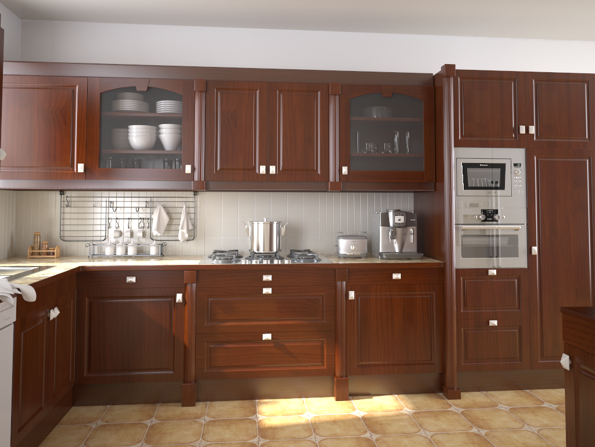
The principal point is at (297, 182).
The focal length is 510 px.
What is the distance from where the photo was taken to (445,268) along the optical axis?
3.15 m

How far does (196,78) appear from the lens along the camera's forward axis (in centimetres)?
323

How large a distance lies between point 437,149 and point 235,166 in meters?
1.31

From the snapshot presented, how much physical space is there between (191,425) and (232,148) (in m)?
1.59

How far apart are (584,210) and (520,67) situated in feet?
4.06

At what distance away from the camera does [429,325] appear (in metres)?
3.18

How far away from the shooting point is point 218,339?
3.04m

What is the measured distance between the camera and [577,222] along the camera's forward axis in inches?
130

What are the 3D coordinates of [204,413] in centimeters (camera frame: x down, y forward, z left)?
(129, 287, 52)

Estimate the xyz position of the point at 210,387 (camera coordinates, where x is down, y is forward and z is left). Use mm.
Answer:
(1216, 3043, 518)

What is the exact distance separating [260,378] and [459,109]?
2071mm

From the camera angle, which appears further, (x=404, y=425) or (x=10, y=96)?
(x=10, y=96)

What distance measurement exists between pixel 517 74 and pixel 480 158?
0.60 metres

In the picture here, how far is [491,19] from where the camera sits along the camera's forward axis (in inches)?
140

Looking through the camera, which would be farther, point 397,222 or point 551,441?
point 397,222

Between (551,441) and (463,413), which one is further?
(463,413)

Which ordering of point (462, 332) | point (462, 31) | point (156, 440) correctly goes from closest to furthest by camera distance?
point (156, 440) → point (462, 332) → point (462, 31)

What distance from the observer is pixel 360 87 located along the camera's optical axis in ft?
10.9

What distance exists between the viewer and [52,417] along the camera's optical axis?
265 centimetres

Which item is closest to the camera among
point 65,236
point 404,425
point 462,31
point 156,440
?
point 156,440

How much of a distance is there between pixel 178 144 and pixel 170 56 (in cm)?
83

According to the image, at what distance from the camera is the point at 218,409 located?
2921mm

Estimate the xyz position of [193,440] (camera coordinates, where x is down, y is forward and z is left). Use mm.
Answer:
(1271, 2536, 515)
